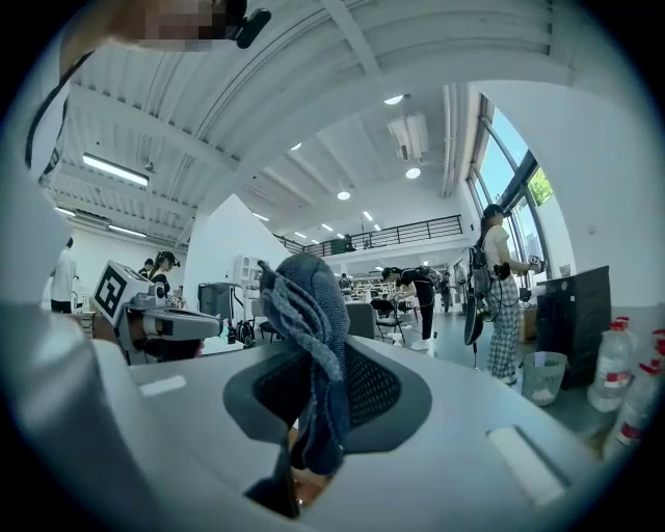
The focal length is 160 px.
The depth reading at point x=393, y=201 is 6.30 meters.
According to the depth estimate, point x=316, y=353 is 0.09 meters from the camera.
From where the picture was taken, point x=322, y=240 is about 8.10 meters away.
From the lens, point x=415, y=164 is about 4.96 meters away.
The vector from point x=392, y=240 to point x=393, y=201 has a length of 1.76 meters.
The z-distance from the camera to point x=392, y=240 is 6.19 meters.
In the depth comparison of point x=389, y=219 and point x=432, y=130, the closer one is point x=432, y=130.
